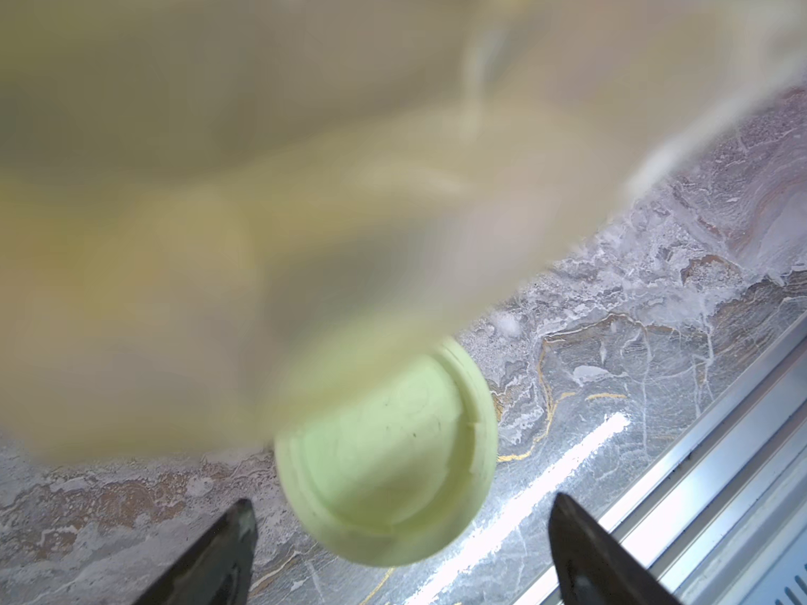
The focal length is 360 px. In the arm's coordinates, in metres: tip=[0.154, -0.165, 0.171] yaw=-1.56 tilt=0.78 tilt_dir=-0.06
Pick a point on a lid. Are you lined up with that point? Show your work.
Lid: at (385, 467)
Going straight down, the gripper lands at: (398, 492)
Gap right in the image ≈ -0.006 m
Gap up in the image ≈ 0.007 m
Image right, in the arm's axes = (cos(yaw), sin(yaw)) = (cos(-1.56), sin(-1.56)) = (0.011, -1.000)
Image up, in the arm's axes = (-sin(yaw), cos(yaw)) = (1.000, 0.011)
Move = gap right × image right + gap up × image up = -0.006 × (0.011, -1.000) + 0.007 × (1.000, 0.011) = (0.007, 0.006) m
Goal = tip + move = (0.154, -0.165) + (0.007, 0.006) = (0.161, -0.159) m
Distance to move = √(0.007² + 0.006²) = 0.009 m
Lined up (within 0.02 m)? 0.009 < 0.02, so yes
